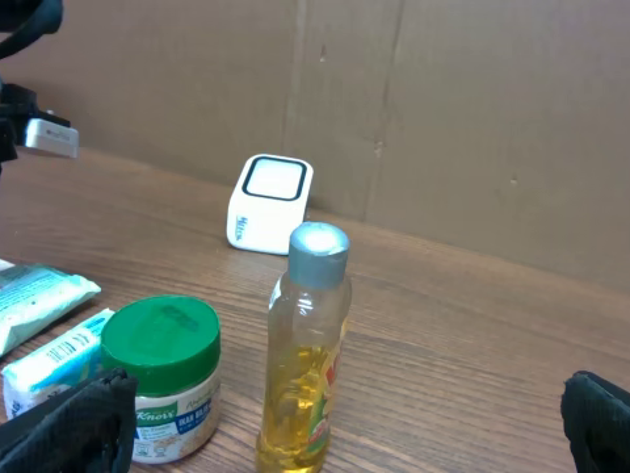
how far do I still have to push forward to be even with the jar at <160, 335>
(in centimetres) 12.8 centimetres
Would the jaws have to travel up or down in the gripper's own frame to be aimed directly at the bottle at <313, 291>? down
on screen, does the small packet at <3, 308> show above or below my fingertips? above
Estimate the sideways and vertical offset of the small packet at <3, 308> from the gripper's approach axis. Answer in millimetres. left 279 millimetres; down 118 millimetres
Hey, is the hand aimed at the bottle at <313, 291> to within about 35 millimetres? no
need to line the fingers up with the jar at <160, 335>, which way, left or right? left
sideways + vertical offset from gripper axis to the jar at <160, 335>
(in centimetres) left 11.7 centimetres; down 8.5 centimetres
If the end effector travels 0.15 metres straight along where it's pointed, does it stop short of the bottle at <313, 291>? no
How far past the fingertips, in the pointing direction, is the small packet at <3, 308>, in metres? 0.201 metres
